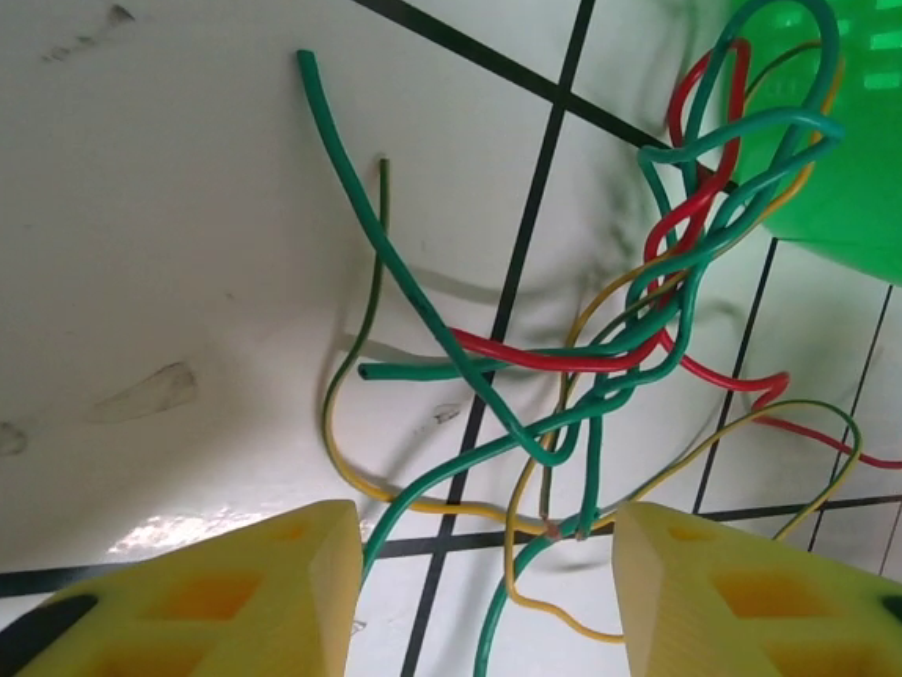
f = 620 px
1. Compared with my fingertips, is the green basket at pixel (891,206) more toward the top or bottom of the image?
top
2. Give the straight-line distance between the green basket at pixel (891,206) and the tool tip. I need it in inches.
4 inches
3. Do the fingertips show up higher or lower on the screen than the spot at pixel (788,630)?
higher
